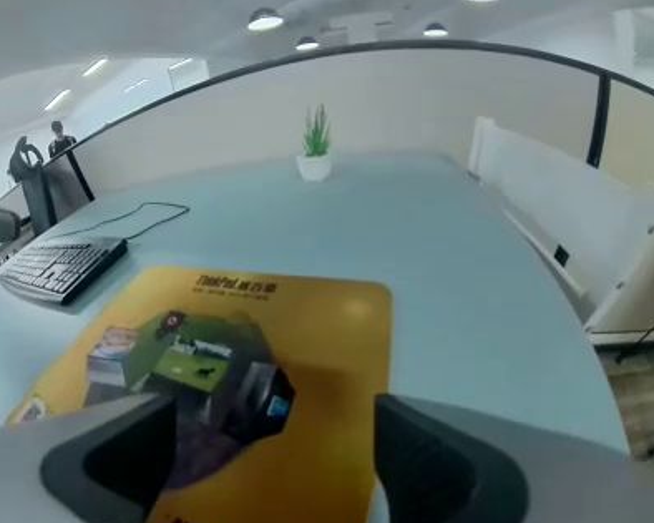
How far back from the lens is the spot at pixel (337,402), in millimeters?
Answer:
134 millimeters
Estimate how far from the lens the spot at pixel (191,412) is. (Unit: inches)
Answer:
4.9 inches
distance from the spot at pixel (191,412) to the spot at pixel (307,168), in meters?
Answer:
0.420 meters
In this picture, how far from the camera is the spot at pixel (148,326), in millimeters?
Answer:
182 millimeters
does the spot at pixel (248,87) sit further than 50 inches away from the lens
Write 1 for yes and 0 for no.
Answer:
0
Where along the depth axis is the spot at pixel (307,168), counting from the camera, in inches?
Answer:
17.5 inches
